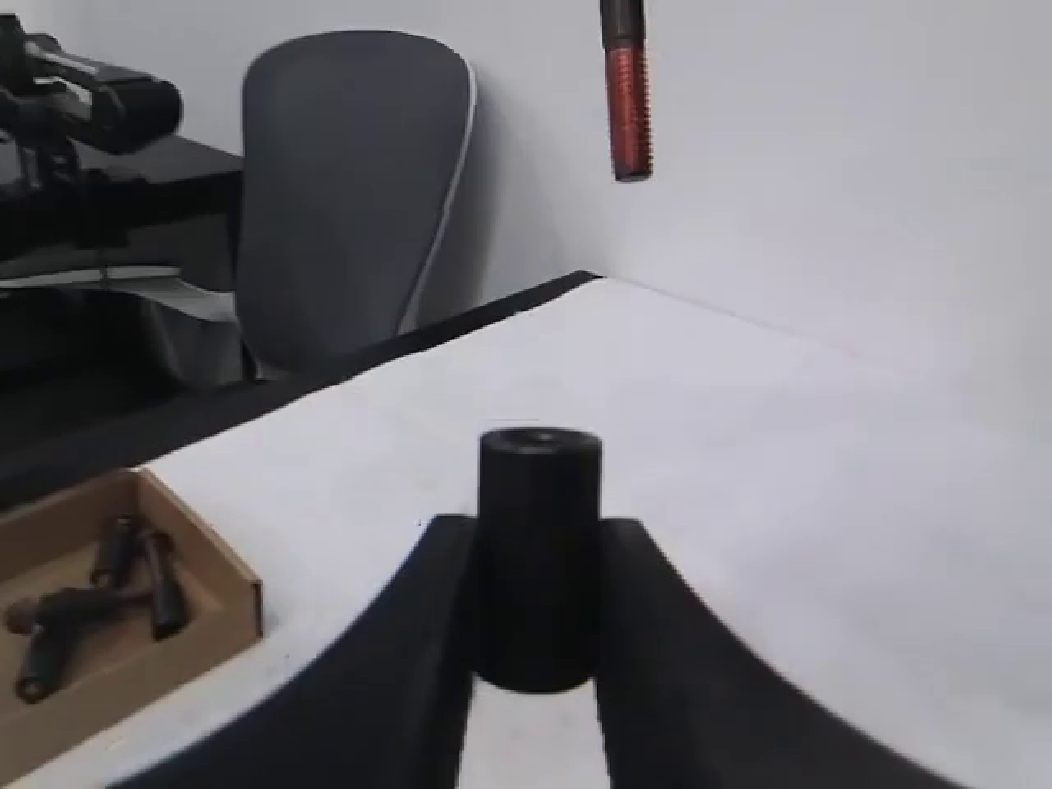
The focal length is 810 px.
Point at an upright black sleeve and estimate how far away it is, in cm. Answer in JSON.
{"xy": [541, 475], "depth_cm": 10.6}
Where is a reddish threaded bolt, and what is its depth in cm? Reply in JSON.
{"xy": [627, 104], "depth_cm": 17.2}
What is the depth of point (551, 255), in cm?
103.5
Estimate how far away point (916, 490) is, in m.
0.589
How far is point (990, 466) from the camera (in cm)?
62.4
